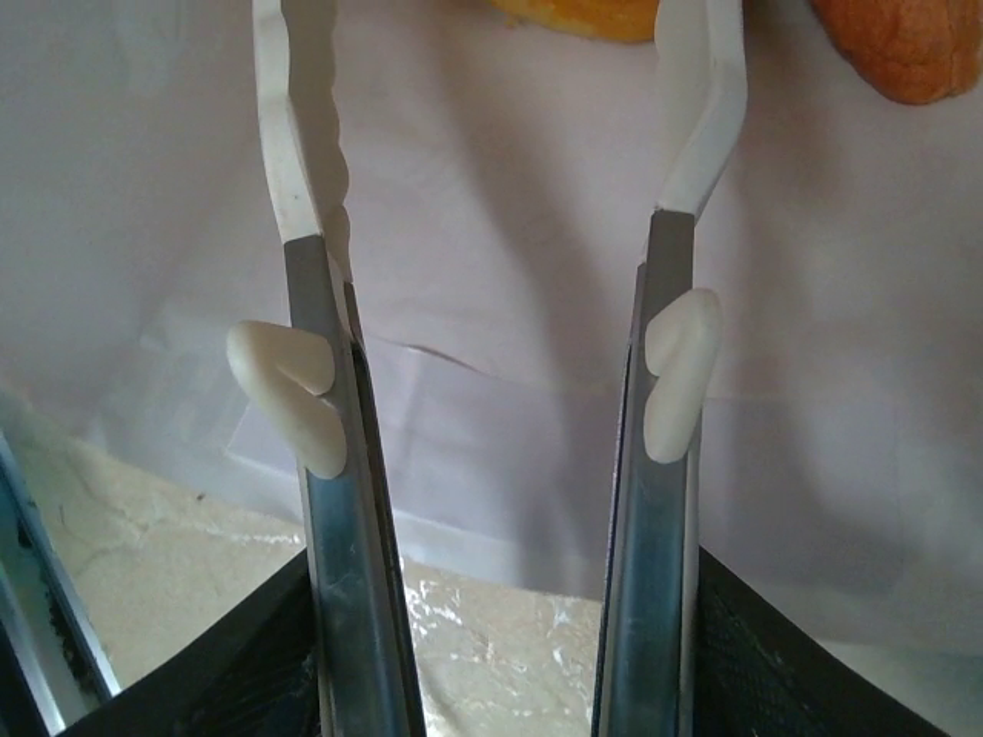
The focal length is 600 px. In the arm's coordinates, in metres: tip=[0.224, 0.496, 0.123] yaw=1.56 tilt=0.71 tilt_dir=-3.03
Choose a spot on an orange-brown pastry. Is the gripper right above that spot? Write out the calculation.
Orange-brown pastry: pixel (913, 46)
Going straight down, the gripper lands at: (536, 532)
Error right in the image: about 0.108 m
Error up in the image: about 0.128 m
Image right, in the arm's axes = (cos(yaw), sin(yaw)) = (cos(1.56), sin(1.56)) = (0.011, 1.000)
Image up, in the arm's axes = (-sin(yaw), cos(yaw)) = (-1.000, 0.011)
Move = error right * image right + error up * image up = 0.108 * (0.011, 1.000) + 0.128 * (-1.000, 0.011) = (-0.127, 0.109) m
New position = tip + move = (0.224, 0.496) + (-0.127, 0.109) = (0.097, 0.605) m
Distance to move = sqrt((-0.127)^2 + 0.109^2) = 0.167 m
Lined up (within 0.02 m)? 0.167 >= 0.02, so no
